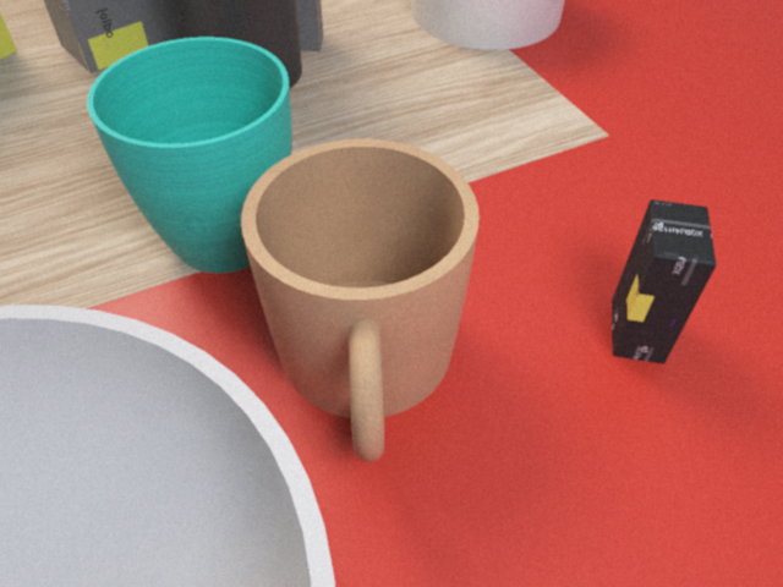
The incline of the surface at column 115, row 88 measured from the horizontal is 89 degrees.
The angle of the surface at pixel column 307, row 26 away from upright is 0 degrees.
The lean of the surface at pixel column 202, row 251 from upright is 15 degrees.
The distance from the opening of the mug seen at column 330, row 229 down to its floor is 7.1 centimeters.
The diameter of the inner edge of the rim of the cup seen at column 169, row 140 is 7.4 centimeters.
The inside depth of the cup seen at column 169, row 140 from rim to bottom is 7.8 centimeters.
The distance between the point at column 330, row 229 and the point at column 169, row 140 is 9.8 centimeters.
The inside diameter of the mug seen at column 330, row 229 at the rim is 7.1 centimeters.
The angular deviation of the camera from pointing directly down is 41 degrees.
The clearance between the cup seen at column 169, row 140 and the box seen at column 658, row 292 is 14.5 centimeters.
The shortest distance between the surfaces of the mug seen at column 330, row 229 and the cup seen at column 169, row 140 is 1.7 centimeters.
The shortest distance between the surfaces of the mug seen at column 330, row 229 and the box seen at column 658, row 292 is 6.3 centimeters.
